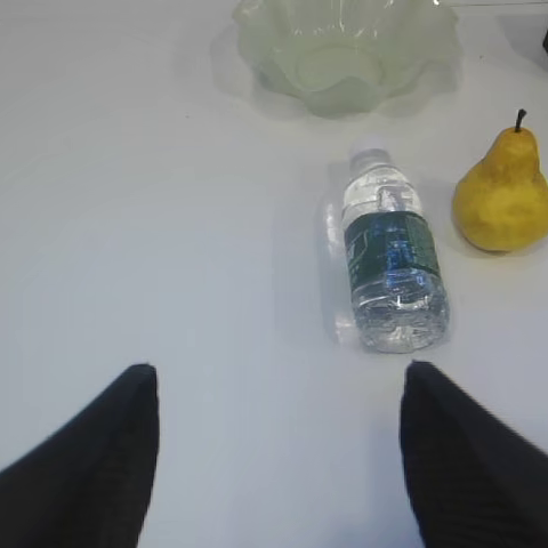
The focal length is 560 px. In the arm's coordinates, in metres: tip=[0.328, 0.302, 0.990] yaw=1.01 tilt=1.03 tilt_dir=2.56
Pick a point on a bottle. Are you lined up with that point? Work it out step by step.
Bottle: pixel (393, 263)
Where the gripper would land, going straight down: below the picture
Gap right in the picture ≈ 0.081 m
Gap up in the picture ≈ 0.168 m
Picture right, in the arm's axes = (cos(yaw), sin(yaw)) = (cos(1.01), sin(1.01)) = (0.532, 0.847)
Picture up, in the arm's axes = (-sin(yaw), cos(yaw)) = (-0.847, 0.532)
Move = gap right × picture right + gap up × picture up = 0.081 × (0.532, 0.847) + 0.168 × (-0.847, 0.532) = (-0.099, 0.158) m
New position = tip + move = (0.328, 0.302) + (-0.099, 0.158) = (0.229, 0.460) m
Length of the move = √((-0.099)² + 0.158²) = 0.186 m
Lined up (within 0.02 m)? 0.186 ≥ 0.02, so no
